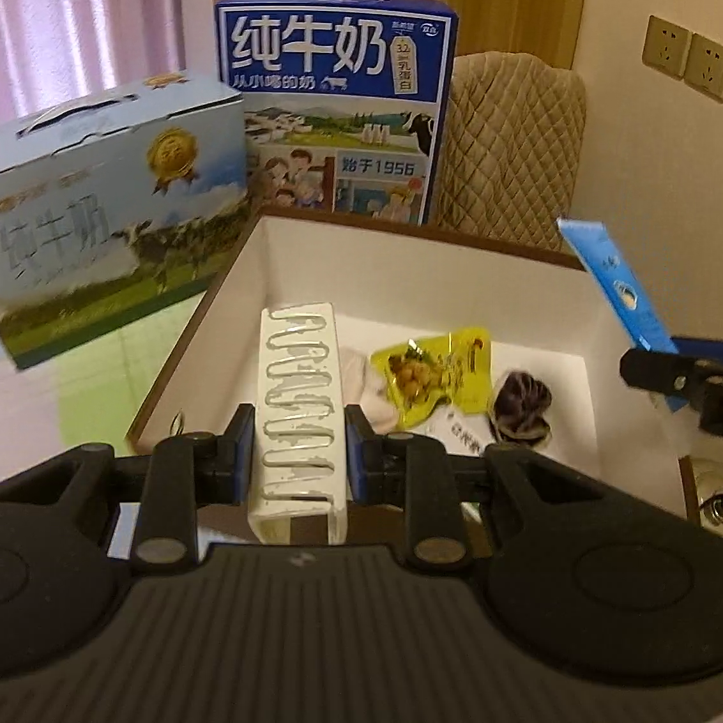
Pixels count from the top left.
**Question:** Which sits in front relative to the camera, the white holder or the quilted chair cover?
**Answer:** The white holder

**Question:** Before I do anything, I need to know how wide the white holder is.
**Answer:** Roughly 0.025 m

